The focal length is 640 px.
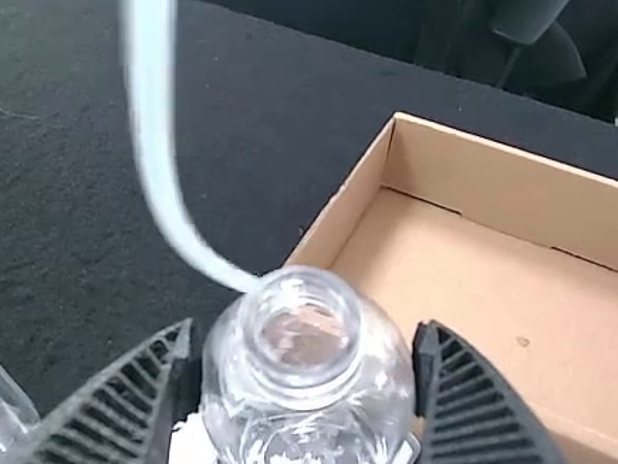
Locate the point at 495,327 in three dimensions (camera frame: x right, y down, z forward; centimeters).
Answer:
(9.6, 4.9, 34.1)

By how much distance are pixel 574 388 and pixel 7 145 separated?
1.155 feet

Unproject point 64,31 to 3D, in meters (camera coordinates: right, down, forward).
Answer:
(-0.194, -0.160, 0.500)

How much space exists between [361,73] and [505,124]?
4.28 inches

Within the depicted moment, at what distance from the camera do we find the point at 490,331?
33.9cm

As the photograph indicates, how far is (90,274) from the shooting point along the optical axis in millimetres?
334

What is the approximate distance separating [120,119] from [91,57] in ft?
0.28

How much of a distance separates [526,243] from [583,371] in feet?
0.28

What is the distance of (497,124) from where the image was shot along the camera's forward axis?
1.453ft

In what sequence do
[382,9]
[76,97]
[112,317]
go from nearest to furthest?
[112,317], [76,97], [382,9]

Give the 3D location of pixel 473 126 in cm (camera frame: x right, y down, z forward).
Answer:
(11.0, -7.1, 44.0)

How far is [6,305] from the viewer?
1.045 feet

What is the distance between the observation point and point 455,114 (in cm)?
44.9

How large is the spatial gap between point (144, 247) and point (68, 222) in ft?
0.16

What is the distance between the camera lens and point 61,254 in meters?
0.34

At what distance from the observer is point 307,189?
39.1 centimetres

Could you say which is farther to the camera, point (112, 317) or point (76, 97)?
point (76, 97)

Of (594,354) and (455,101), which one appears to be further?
(455,101)

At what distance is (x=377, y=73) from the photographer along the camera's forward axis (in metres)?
0.48

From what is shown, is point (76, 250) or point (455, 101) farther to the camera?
point (455, 101)

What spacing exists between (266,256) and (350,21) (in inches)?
20.89

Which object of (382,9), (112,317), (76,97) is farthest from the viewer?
(382,9)

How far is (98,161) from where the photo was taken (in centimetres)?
39.4
